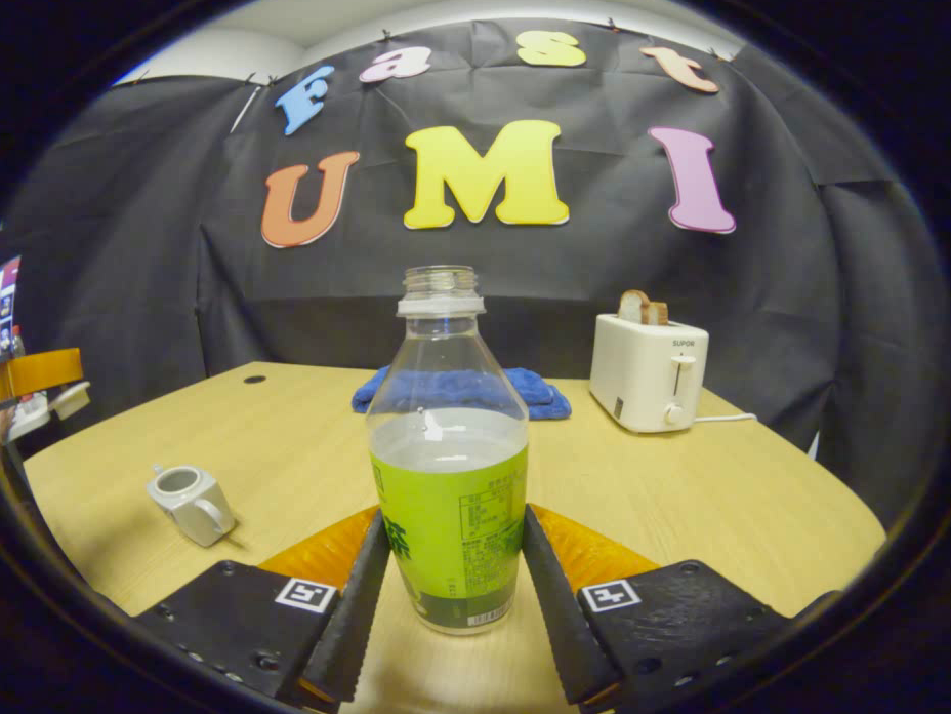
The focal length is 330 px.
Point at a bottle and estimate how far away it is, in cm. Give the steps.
Location: (446, 414)
Opposite edges: (369, 448), (527, 451)
Apparent size = √((527 − 369)² + (451 − 448)²) = 158 px
True size ≈ 5.4 cm
Depth = focal length × true size / apparent size = 330 × 5.4 / 158 = 11.3 cm
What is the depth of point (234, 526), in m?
0.214
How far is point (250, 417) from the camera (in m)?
0.478
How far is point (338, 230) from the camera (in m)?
0.741
